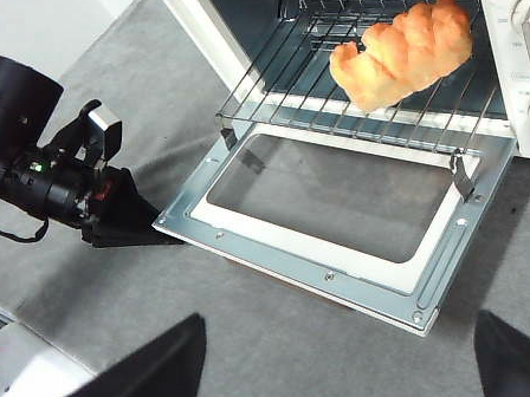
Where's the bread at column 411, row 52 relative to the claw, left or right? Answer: right
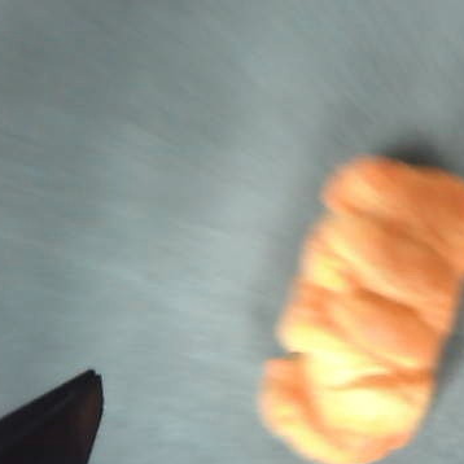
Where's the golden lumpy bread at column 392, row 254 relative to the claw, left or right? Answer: right
